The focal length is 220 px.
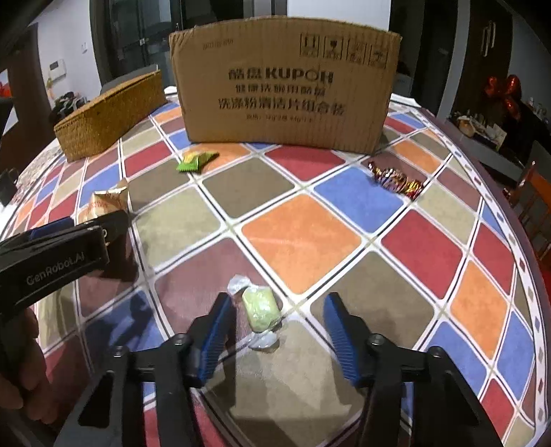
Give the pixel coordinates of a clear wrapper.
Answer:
[261,310]

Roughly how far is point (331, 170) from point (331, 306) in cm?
14.7

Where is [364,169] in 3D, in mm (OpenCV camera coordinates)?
(94, -58, 214)

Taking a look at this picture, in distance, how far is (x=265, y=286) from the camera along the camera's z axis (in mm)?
131

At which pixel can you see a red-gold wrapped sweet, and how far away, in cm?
[396,180], 18.2 cm

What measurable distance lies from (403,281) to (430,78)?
323.0 centimetres

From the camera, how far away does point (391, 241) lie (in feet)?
0.497

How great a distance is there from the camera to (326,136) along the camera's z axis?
22.4cm

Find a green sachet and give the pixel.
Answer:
(197,160)

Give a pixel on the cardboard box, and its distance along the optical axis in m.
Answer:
[285, 82], 0.182 m

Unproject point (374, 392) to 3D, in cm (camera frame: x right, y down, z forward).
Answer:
(2.9, 4.9, 4.5)

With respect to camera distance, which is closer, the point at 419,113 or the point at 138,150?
the point at 138,150

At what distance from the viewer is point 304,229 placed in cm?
16.1

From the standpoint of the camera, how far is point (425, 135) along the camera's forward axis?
301 mm

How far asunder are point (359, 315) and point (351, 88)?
0.197 metres

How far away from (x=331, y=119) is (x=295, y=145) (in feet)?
0.179

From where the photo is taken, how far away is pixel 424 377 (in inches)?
1.91

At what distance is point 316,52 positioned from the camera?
0.500 feet

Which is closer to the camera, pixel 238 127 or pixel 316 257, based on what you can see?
pixel 316 257

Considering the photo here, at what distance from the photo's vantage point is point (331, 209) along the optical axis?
17.4 cm

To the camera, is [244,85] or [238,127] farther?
[238,127]
